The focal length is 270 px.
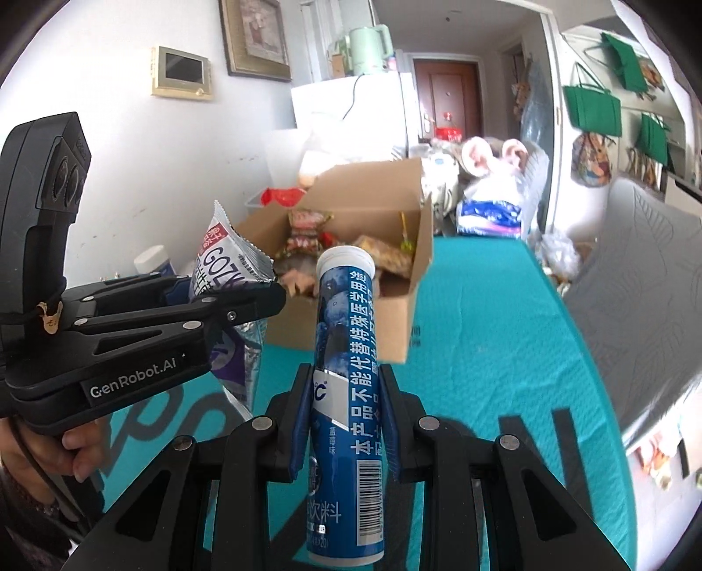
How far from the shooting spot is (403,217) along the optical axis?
16.07 inches

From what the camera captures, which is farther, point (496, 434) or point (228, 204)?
point (228, 204)

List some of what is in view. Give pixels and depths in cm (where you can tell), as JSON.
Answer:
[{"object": "small wall screen", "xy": [180, 70]}, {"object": "blue tube", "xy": [346, 374], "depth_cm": 10.1}, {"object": "table", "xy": [491, 316], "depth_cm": 31.0}]

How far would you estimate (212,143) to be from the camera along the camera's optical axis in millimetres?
627

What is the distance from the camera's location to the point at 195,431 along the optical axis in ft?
0.755

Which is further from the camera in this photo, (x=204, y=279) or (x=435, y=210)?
(x=435, y=210)

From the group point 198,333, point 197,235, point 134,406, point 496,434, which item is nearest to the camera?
point 198,333

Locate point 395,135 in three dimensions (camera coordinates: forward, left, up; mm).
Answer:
(936, -203, 667)

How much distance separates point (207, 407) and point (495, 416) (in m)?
0.297

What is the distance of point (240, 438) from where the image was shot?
67 mm

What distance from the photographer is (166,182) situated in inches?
19.64

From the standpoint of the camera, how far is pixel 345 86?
0.827 meters

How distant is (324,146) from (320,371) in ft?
2.022

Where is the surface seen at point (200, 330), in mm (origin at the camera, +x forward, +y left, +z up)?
(78, 47, -10)

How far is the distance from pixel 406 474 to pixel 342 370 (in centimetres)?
4.8

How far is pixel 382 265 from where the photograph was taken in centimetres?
36.2

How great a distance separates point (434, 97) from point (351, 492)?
13.466 feet

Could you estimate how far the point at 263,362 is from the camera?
0.998 ft
